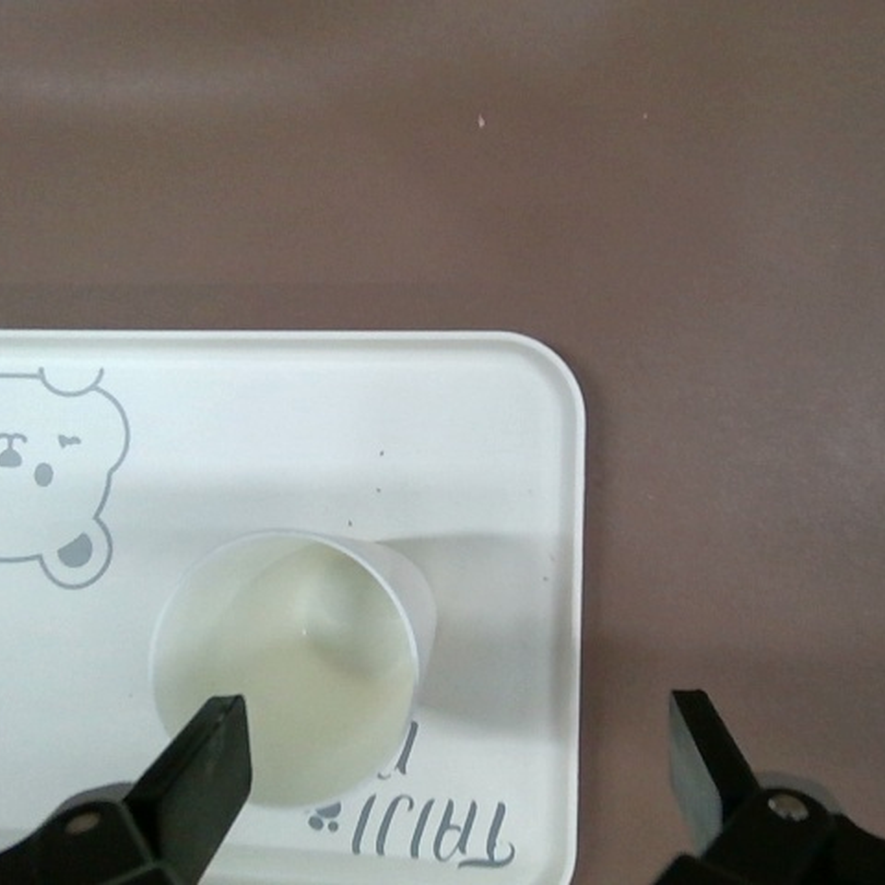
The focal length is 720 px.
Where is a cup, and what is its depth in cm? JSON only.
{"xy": [310, 625], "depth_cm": 27.7}
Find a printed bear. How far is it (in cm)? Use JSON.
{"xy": [15, 456], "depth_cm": 29.2}
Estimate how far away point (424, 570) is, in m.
0.28
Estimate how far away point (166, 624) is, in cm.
20.3
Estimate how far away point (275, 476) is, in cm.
28.2
